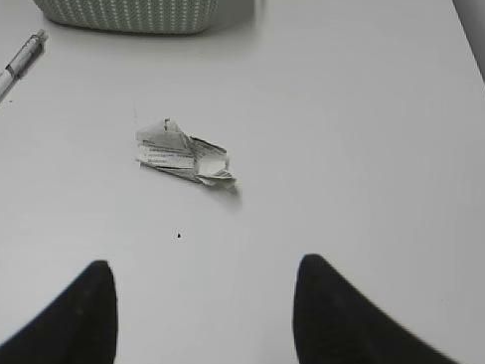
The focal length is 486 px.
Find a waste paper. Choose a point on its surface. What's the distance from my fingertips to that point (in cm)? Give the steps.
Where the fingertips would meet: pixel (207, 295), depth ≈ 12.1 cm
Waste paper: pixel (184, 155), depth ≈ 38.6 cm
Forward = object depth - fingertip depth = 38.6 - 12.1 = 26.5 cm
Right of the fingertips ≈ -2.1 cm
Down from the fingertips ≈ -5.5 cm
Distance = √(forward² + right² + down²) = √(26.5² + (-2.1)² + (-5.5)²) = 27.1 cm
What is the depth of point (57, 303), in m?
0.094
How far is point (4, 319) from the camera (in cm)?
32.7
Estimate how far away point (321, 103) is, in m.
0.435
